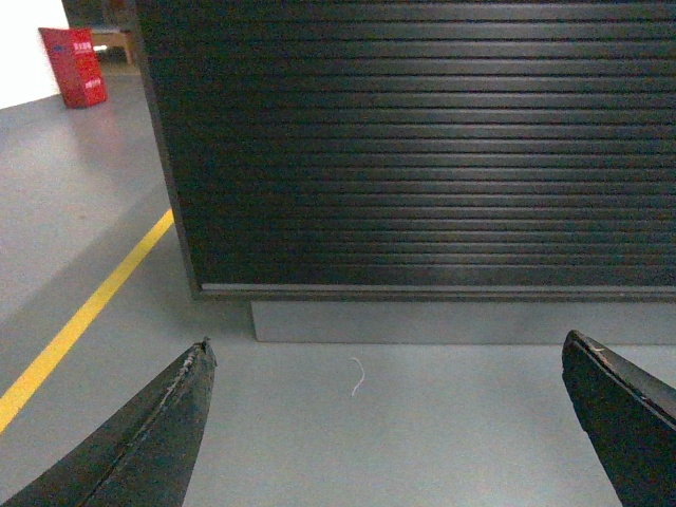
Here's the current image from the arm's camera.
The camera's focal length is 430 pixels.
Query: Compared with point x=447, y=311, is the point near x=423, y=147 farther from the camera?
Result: nope
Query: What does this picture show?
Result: It shows two black gripper fingers over a grey floor, facing a large dark slatted panel, with a yellow floor line and a red object off to the left.
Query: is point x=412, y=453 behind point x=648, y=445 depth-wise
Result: yep
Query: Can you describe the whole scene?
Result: A large dark panel with horizontal slats stands above a smooth grey floor, and two black gripper fingers reach in from the lower corners. A small, pale, curved strand lies on the floor between the fingers. On the left, a yellow line runs along the floor, and a red box-like object stands in the background.
